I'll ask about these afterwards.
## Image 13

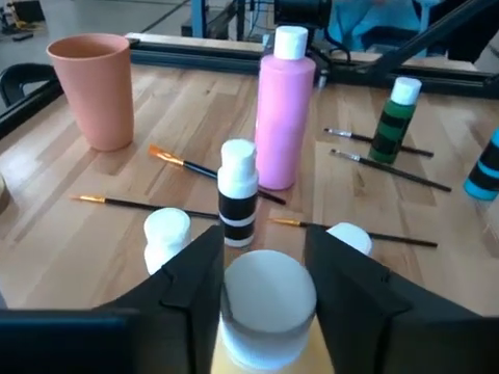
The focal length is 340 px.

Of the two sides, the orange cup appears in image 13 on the left.
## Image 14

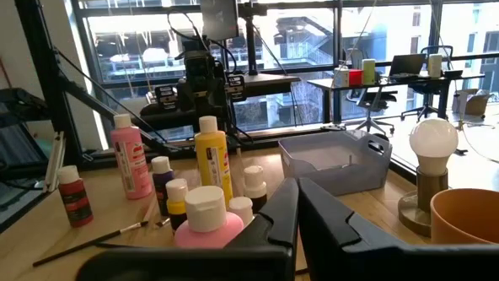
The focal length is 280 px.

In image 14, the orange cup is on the right.
